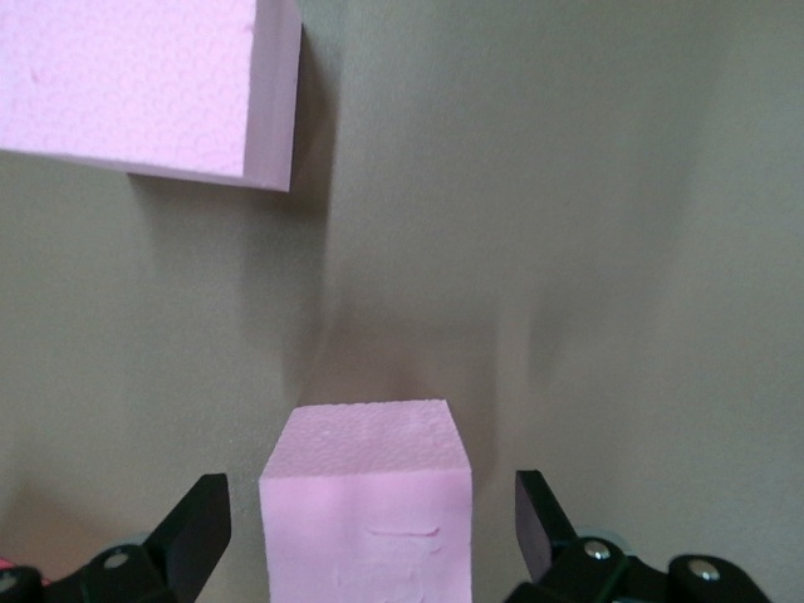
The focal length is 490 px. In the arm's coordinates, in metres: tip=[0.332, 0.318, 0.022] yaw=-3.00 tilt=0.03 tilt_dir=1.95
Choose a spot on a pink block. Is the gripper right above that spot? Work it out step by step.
Pink block: pixel (367, 503)
Going straight down, the gripper lands at: (372, 480)
Offset right in the image ≈ 0.001 m
Offset up in the image ≈ 0.016 m (measured parallel to the ground, though from here the point appears below the landing spot)
Image right, in the arm's axes = (cos(yaw), sin(yaw)) = (cos(-3.00), sin(-3.00)) = (-0.990, -0.141)
Image up, in the arm's axes = (-sin(yaw), cos(yaw)) = (0.141, -0.990)
Move = offset right × image right + offset up × image up = 0.001 × (-0.990, -0.141) + 0.016 × (0.141, -0.990) = (0.001, -0.016) m
Goal = tip + move = (0.332, 0.318) + (0.001, -0.016) = (0.333, 0.302) m
Distance to move = √(0.001² + (-0.016)²) = 0.016 m
Lined up (within 0.02 m)? 0.016 < 0.02, so yes
